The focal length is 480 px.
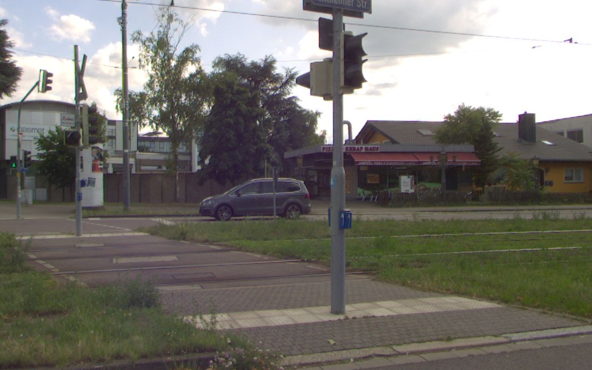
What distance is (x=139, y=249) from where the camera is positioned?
34.4 feet

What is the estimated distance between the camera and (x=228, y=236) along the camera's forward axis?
41.7ft

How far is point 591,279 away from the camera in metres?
7.69

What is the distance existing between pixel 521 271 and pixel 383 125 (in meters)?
40.7

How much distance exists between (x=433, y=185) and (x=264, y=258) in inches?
1200

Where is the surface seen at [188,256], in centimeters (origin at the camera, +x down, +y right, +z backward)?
(139, -216, -945)

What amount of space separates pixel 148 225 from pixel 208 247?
20.9ft

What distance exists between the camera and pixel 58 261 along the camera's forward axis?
28.9 feet

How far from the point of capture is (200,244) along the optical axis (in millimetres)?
11646

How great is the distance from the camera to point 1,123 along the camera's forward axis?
4398 cm

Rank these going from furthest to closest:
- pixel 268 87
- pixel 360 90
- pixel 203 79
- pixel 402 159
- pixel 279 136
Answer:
pixel 268 87
pixel 279 136
pixel 402 159
pixel 203 79
pixel 360 90

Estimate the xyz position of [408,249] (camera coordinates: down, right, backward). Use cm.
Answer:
(140, 248, -1127)

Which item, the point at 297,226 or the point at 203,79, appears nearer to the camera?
the point at 297,226

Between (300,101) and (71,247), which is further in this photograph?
(300,101)

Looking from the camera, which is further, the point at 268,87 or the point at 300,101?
the point at 268,87

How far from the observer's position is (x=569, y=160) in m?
44.0

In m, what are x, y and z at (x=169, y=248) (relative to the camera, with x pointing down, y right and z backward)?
(1.41, -2.89, -10.75)

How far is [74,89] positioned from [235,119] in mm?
17635

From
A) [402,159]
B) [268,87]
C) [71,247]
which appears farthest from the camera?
[268,87]

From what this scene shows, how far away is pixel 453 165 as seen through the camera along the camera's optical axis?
1309 inches

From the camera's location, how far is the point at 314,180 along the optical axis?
3791 cm

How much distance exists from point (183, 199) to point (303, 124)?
2773 cm

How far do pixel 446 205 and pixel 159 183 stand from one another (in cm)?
2087
